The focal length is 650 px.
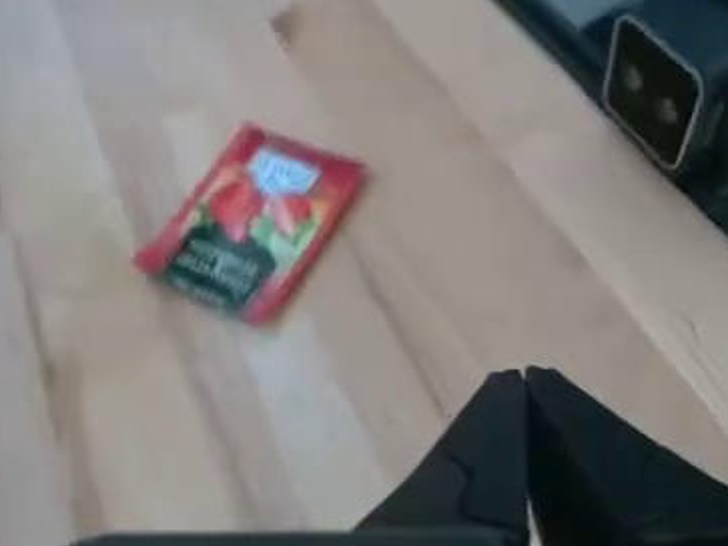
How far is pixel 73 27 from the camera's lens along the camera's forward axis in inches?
14.71

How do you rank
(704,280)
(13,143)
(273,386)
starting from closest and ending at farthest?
(704,280) < (273,386) < (13,143)

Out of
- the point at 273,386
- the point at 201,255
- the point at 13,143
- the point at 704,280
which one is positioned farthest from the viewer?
the point at 13,143

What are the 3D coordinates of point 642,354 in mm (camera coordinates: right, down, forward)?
(88, 26, 194)

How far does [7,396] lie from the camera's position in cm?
25.7

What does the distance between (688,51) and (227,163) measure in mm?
183

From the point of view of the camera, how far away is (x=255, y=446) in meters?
0.22

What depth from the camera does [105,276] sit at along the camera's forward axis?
0.899 feet

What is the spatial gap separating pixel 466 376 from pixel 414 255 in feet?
0.17

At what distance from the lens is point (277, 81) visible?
0.31 m

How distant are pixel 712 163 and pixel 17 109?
0.32m

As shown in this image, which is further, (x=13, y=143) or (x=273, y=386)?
(x=13, y=143)

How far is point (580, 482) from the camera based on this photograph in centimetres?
6.8

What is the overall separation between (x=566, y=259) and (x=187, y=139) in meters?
0.18

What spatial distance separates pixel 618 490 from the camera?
61 mm

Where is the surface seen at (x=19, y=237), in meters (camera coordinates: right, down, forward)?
(-0.145, -0.015, 0.299)

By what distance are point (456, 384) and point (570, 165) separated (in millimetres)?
95

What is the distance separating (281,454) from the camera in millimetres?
214

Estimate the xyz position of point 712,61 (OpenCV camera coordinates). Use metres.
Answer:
(0.104, -0.063, 0.180)

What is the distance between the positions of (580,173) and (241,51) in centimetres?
18.0

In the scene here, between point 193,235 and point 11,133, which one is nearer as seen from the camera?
point 193,235

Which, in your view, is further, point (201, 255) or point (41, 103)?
point (41, 103)

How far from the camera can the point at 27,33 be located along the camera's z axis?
1.252 feet
